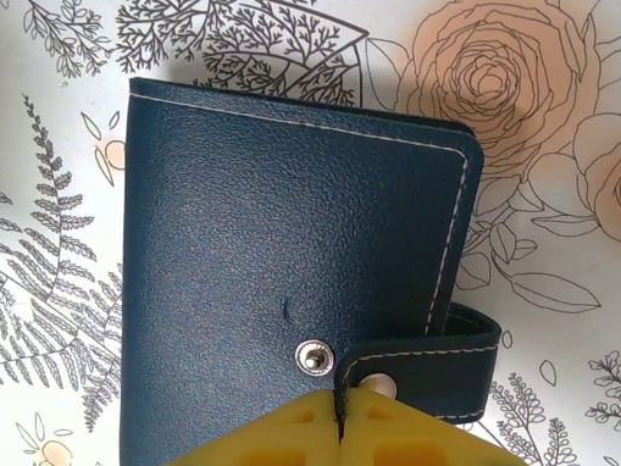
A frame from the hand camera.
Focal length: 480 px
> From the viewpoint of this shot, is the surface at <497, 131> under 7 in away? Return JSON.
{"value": true}
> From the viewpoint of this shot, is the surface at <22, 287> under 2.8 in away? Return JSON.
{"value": false}
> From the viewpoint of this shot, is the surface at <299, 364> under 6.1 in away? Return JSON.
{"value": true}
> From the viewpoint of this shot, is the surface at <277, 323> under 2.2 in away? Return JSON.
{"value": false}
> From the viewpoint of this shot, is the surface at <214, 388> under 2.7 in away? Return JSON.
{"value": false}
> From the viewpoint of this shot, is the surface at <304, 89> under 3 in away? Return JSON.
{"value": false}
